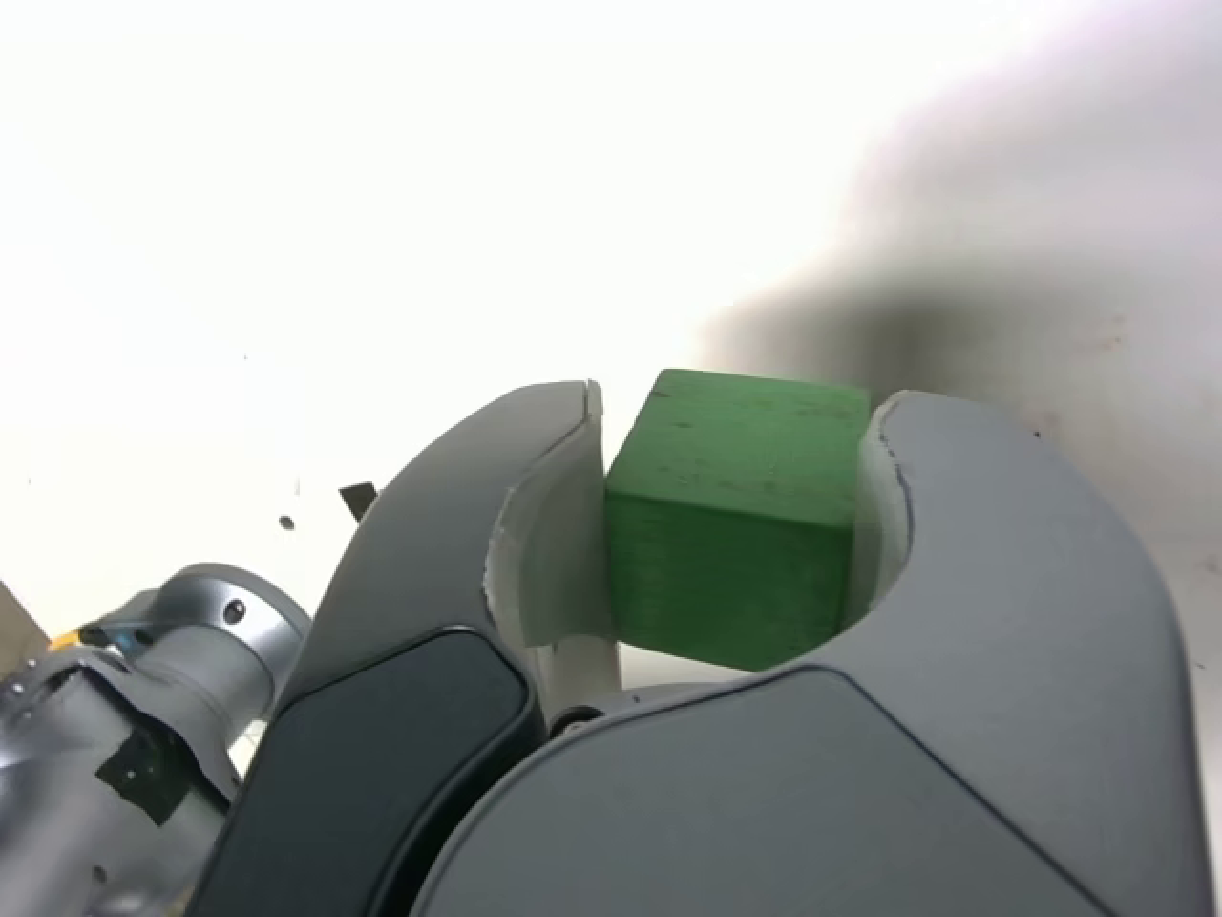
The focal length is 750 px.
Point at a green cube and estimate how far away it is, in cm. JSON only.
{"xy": [732, 482], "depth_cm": 11.5}
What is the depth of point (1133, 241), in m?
0.221
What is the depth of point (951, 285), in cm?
24.0
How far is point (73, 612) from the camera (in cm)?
45.1
